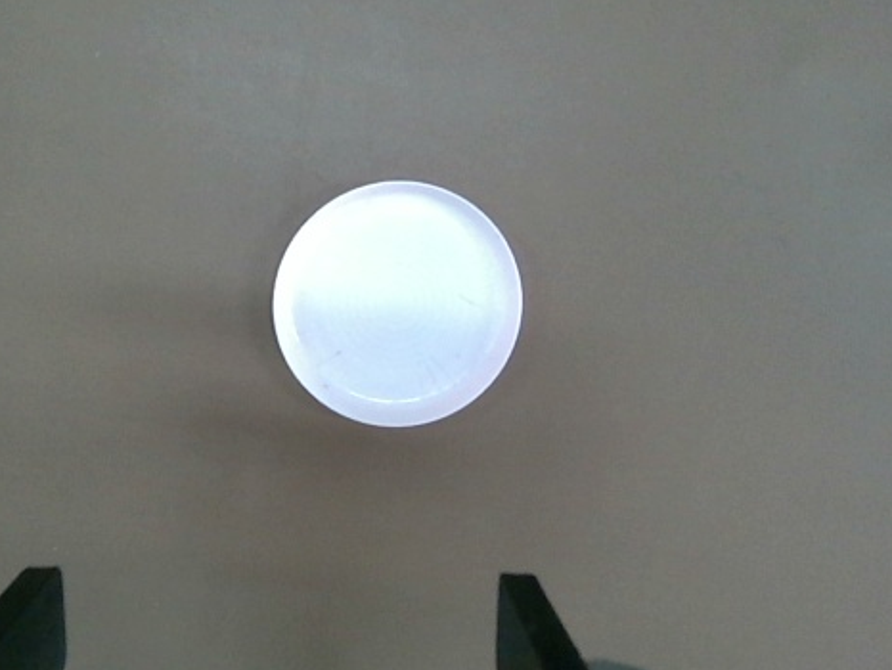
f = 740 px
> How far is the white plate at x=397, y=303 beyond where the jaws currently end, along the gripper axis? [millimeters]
403
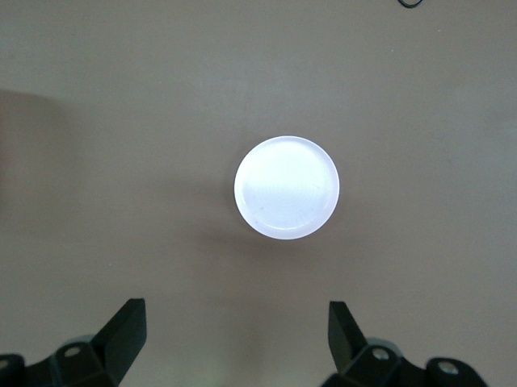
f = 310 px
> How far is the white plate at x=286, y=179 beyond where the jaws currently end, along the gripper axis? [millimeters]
402
